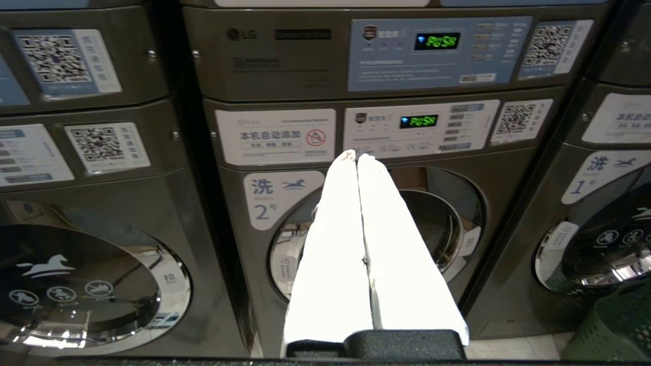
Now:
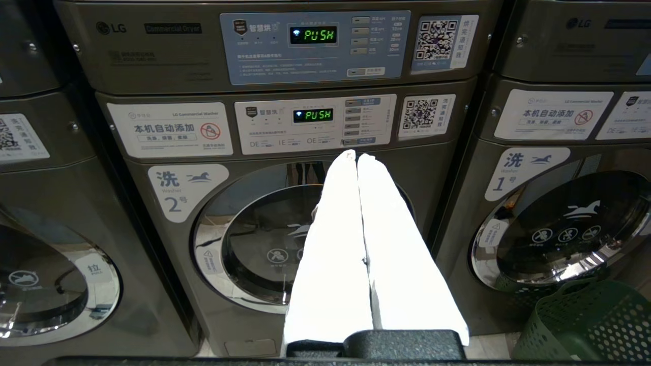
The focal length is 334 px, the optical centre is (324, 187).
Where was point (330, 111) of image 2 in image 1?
[435, 117]
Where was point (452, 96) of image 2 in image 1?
[550, 101]
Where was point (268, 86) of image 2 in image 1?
[383, 92]
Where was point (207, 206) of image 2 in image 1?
[293, 213]
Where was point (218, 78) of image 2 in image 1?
[336, 84]
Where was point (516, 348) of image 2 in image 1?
[567, 349]
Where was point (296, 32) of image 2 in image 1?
[421, 39]
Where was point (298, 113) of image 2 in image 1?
[404, 119]
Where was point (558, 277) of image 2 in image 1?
[618, 278]
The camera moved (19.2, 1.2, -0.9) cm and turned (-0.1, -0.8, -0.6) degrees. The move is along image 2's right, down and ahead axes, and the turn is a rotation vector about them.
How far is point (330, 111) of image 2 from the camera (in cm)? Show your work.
In image 1: (435, 117)
Lens distortion: small
With the camera's turn undone = (435, 117) rotated by (0.1, 0.8, 0.6) degrees = (441, 117)
Shift in x = 441 − 330 = 111 px
Pixels from centre = 441 − 324 = 117 px
Depth = (focal length × move right − pixels from centre × move ahead) ÷ shift = (334 × 19.2 − 117 × (-0.9)) ÷ 111 = (6412.8 − (-105.3)) ÷ 111 = 6518.1 ÷ 111 = 58.7 cm
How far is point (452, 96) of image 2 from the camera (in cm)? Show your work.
In image 1: (550, 101)
Lens distortion: small
With the camera's turn undone = (550, 101) rotated by (0.1, 0.8, 0.6) degrees = (558, 102)
Shift in x = 558 − 452 = 106 px
Pixels from centre = 558 − 324 = 234 px
Depth = (focal length × move right − pixels from centre × move ahead) ÷ shift = (334 × 19.2 − 234 × (-0.9)) ÷ 106 = (6412.8 − (-210.6)) ÷ 106 = 6623.4 ÷ 106 = 62.5 cm
